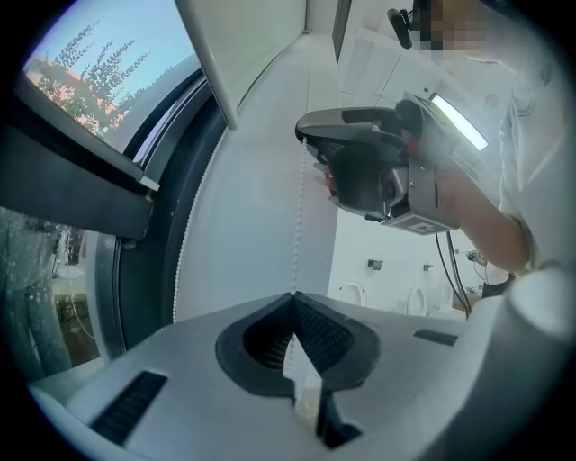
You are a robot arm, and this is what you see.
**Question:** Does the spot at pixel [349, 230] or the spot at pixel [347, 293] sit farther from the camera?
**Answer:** spot at pixel [349, 230]

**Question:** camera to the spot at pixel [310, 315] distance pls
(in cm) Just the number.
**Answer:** 8.0

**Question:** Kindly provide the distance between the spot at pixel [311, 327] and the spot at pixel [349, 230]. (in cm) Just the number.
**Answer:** 182.1

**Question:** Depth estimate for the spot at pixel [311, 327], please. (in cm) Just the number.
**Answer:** 7.9

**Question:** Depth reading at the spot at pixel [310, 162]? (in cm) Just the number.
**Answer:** 20.3

